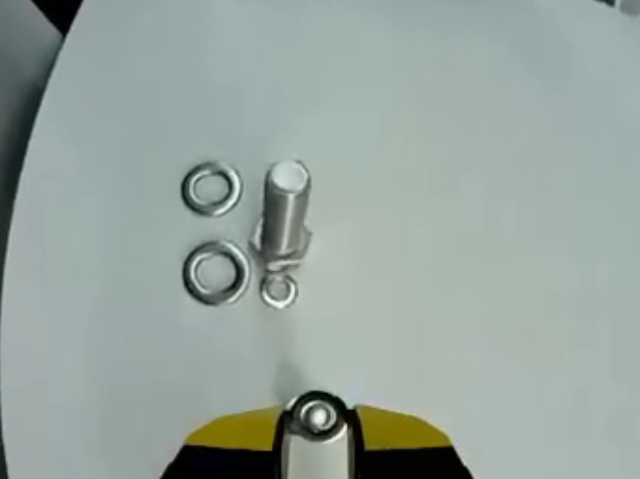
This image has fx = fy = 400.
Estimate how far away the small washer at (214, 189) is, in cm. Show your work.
Real span ≈ 3.5 cm
Edge pixels: (182, 189), (241, 189)
Apparent span = 241 - 182 = 59 px
Distance from the camera = focal length · real span / apparent span = 400 · 3.5 / 59 = 23.7 cm
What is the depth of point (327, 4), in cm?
33.9
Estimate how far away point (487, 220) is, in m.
0.243
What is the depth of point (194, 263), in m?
0.207
